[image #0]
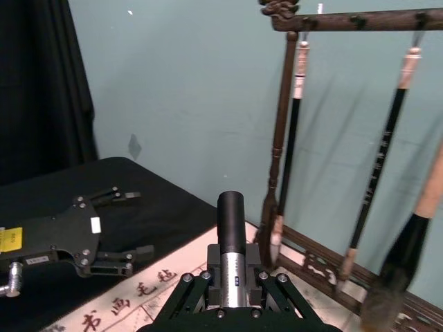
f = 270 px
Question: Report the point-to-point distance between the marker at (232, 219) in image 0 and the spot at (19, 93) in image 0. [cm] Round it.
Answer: 87 centimetres

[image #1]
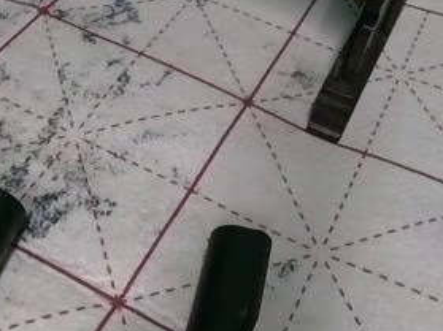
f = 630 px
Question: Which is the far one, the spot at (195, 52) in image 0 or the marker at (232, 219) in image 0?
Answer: the spot at (195, 52) in image 0

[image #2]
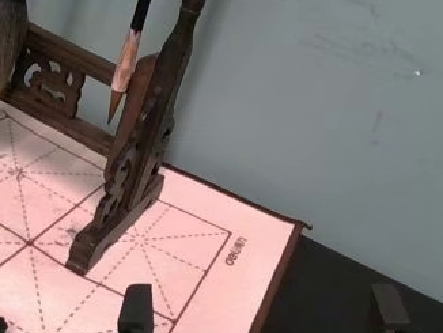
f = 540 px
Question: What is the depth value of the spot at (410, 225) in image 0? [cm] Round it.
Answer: 22 centimetres

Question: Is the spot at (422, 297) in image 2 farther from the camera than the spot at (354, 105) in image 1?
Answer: yes

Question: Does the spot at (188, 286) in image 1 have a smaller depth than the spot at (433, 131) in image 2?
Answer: yes

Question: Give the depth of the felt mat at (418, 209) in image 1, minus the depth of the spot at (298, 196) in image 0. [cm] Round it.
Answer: -21 centimetres

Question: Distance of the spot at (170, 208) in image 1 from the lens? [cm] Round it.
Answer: 22 centimetres

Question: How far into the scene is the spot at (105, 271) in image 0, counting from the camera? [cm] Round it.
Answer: 27 centimetres

